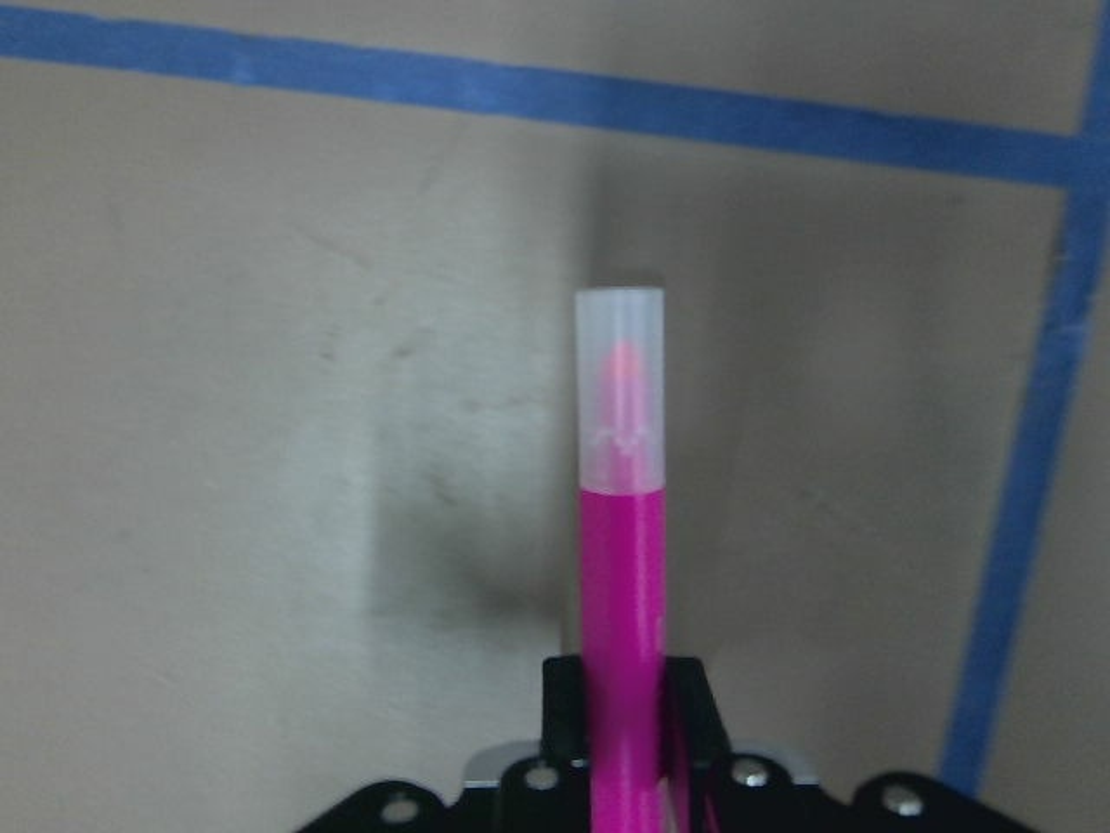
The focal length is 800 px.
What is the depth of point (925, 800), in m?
0.104
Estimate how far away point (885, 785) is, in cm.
10.7
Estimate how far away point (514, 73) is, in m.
0.158
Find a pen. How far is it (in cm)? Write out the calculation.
Position in the image: (618, 320)
Edges: (581, 561), (663, 560)
Apparent size = sqrt((663 - 581)^2 + (561 - 560)^2) = 82 px
Actual size: about 1.4 cm
Distance from the camera = focal length * actual size / apparent size = 800 * 1.4 / 82 = 13.7 cm
